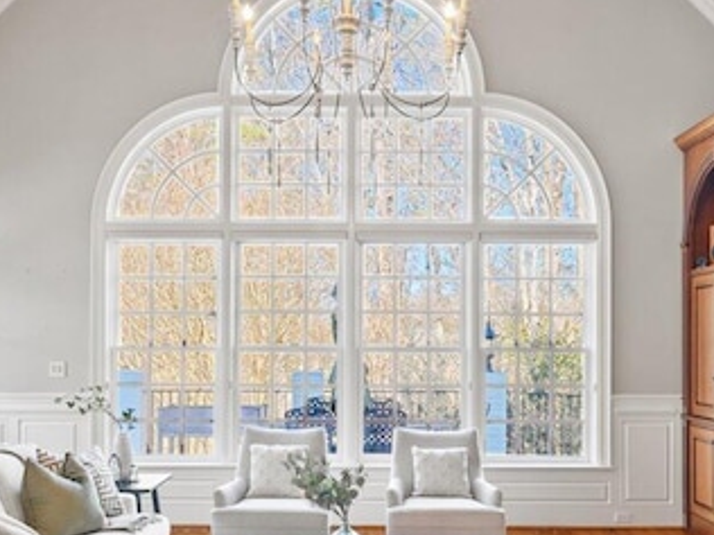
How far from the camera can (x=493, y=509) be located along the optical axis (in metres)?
5.34

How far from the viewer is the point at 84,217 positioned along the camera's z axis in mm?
6877

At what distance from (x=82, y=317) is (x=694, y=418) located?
15.6 ft

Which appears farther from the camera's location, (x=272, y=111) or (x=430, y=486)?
(x=272, y=111)

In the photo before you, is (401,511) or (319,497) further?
(401,511)

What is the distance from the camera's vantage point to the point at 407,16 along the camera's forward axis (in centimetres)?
712

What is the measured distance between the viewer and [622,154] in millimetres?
6896

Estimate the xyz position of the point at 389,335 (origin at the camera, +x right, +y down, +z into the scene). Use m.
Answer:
(0.26, 0.54, 6.89)

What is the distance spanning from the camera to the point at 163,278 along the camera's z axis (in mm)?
6926

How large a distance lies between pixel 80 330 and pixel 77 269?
479 mm

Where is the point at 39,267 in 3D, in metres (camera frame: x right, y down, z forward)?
(-2.49, 0.01, 6.86)

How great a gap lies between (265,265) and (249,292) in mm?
249

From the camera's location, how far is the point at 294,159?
22.9ft

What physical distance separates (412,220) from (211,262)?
163cm

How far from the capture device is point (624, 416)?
673 centimetres

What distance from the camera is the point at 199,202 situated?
6963 millimetres

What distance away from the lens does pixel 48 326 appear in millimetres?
6814

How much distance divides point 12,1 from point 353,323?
3.65m

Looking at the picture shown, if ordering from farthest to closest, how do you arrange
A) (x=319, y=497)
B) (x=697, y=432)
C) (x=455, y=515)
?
(x=697, y=432), (x=455, y=515), (x=319, y=497)

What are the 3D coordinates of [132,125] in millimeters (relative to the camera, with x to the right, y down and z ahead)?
(-1760, -1105, 6927)

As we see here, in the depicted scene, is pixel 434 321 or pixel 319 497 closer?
pixel 319 497

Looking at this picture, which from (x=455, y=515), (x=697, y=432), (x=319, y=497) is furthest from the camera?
(x=697, y=432)

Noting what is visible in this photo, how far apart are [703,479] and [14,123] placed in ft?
19.4
